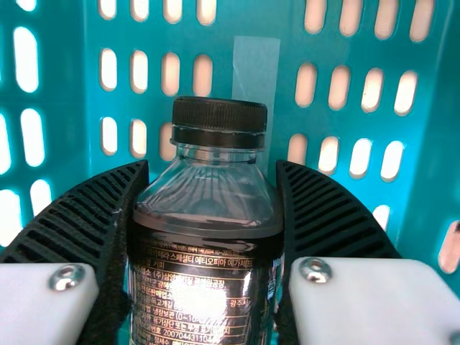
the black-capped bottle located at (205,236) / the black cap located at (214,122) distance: 4.1 cm.
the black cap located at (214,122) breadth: 1.8 cm.
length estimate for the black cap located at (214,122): 3.7 cm.
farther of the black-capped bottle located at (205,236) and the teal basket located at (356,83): The teal basket.
